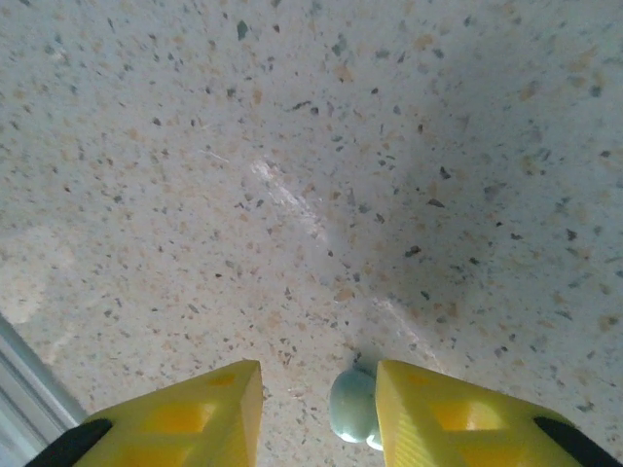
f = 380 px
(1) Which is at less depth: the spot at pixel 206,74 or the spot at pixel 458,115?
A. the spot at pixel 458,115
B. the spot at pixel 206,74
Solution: A
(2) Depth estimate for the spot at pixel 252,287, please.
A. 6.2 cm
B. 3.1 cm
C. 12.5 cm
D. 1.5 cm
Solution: C
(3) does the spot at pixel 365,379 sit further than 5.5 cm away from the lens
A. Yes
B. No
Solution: A
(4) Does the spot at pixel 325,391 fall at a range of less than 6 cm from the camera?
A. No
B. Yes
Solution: A
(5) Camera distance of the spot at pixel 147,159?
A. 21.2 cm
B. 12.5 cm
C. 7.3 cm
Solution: B
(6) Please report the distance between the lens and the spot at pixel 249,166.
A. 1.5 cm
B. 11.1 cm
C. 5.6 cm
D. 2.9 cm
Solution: B
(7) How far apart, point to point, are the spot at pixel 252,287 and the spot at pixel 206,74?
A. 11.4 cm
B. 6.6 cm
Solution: B
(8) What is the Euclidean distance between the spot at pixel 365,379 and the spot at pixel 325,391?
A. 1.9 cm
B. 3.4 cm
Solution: A
